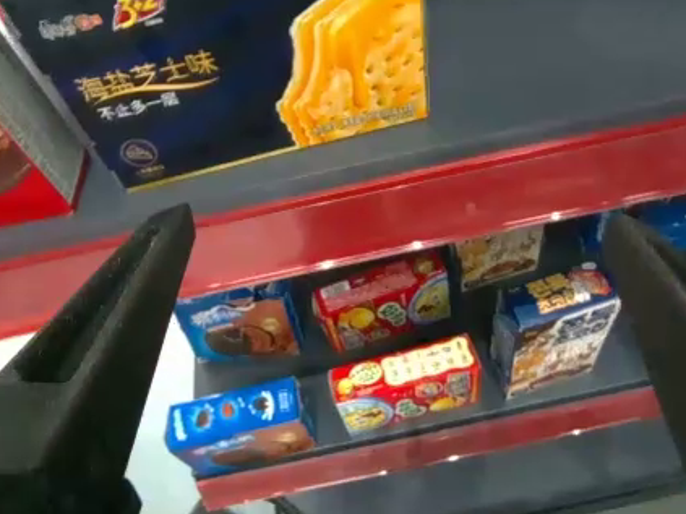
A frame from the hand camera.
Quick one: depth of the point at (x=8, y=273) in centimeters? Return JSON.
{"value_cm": 25.8}
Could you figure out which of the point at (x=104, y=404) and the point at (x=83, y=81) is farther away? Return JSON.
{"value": "point at (x=83, y=81)"}
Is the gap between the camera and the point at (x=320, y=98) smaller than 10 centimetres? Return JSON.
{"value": false}
